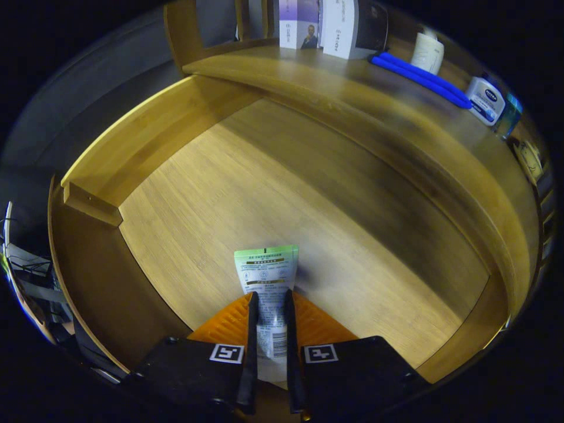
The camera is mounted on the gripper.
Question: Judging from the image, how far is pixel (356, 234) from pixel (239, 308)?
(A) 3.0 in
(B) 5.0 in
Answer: (B) 5.0 in

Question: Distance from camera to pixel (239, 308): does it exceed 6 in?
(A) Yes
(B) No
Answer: (B) No

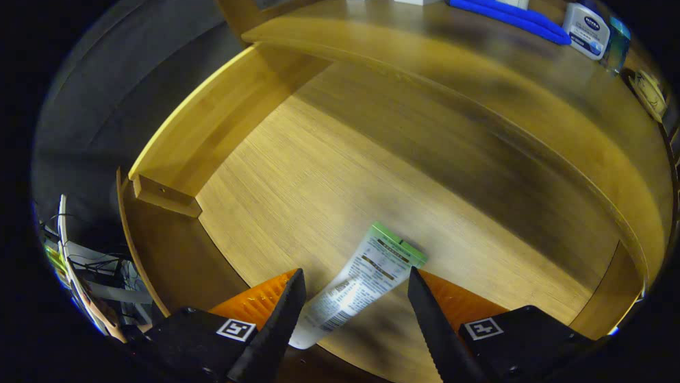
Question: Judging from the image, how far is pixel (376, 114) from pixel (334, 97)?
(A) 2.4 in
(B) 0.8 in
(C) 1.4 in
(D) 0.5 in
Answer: (A) 2.4 in

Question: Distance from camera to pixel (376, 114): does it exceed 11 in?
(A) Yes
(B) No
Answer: (B) No

